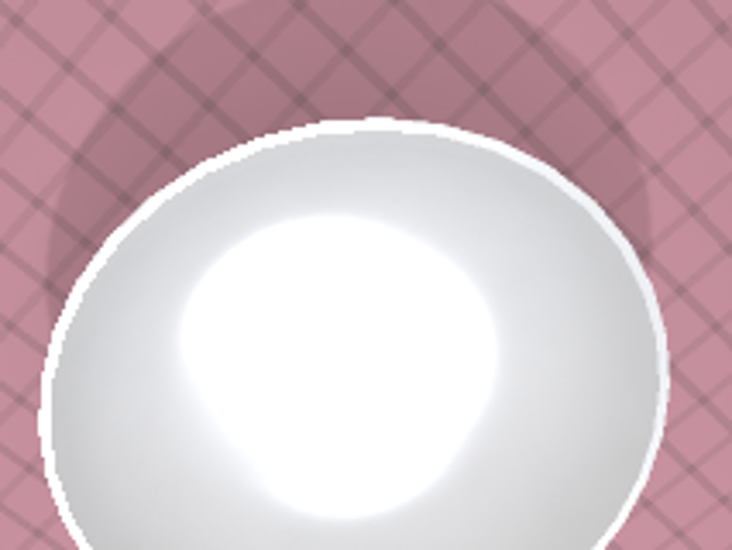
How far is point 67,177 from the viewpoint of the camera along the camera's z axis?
35.1cm

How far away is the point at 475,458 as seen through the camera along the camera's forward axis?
400 millimetres

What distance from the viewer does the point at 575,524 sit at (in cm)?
38.1

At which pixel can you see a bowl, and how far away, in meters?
(352, 390), 0.390 meters

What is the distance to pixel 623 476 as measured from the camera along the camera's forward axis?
1.215ft

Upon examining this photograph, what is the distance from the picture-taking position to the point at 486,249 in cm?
36.9
